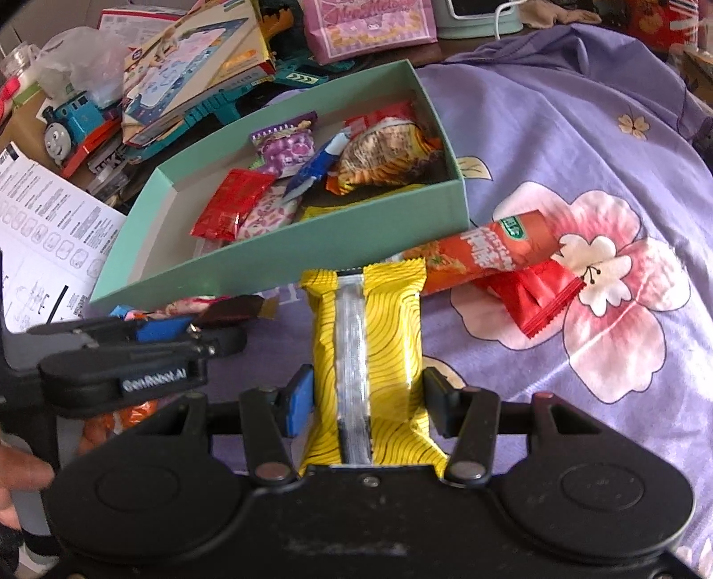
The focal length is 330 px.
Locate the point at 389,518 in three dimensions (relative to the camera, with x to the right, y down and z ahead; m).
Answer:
(0.003, 0.036, 0.045)

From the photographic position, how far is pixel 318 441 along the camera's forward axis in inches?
4.64

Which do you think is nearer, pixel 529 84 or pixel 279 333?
pixel 279 333

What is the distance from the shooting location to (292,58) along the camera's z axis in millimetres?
464

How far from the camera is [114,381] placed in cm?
10.6

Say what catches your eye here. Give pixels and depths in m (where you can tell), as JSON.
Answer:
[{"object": "orange tube-shaped packet", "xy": [485, 254], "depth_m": 0.183}, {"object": "toy train", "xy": [71, 124]}, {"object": "printed sheet", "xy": [48, 222]}, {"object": "cloth", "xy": [556, 133], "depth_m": 0.249}]

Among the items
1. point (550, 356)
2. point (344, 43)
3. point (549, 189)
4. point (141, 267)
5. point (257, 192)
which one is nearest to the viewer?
point (550, 356)

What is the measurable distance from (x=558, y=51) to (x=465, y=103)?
203 millimetres

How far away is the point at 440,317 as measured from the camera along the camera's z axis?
0.197 m

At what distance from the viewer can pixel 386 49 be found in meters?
0.442

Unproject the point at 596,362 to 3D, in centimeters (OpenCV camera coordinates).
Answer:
(12.5, 3.7, 14.9)

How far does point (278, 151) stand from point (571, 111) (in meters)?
0.319

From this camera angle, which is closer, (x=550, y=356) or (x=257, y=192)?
(x=550, y=356)

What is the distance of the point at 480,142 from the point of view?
10.53 inches

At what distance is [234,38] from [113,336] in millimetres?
506

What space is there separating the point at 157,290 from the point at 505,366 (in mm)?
274

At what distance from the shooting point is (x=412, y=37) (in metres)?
0.428

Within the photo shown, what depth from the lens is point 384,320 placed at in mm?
129
